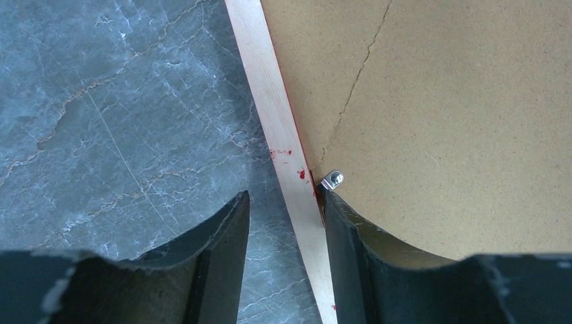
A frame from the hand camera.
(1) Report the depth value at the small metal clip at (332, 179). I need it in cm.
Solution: 15.3 centimetres
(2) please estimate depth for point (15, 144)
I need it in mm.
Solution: 167 millimetres
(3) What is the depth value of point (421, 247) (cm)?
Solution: 16.0 centimetres
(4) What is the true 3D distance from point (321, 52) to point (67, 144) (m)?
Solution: 0.151 metres
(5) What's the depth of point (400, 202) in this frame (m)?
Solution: 0.155 metres
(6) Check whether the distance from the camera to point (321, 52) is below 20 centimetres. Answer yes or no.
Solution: yes
